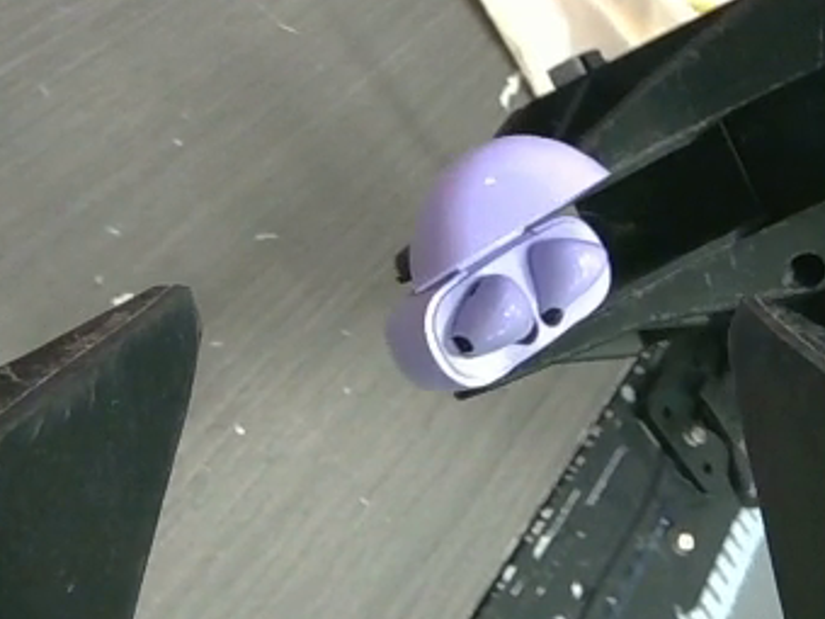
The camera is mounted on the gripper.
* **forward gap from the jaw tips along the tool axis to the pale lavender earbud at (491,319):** 0.011 m
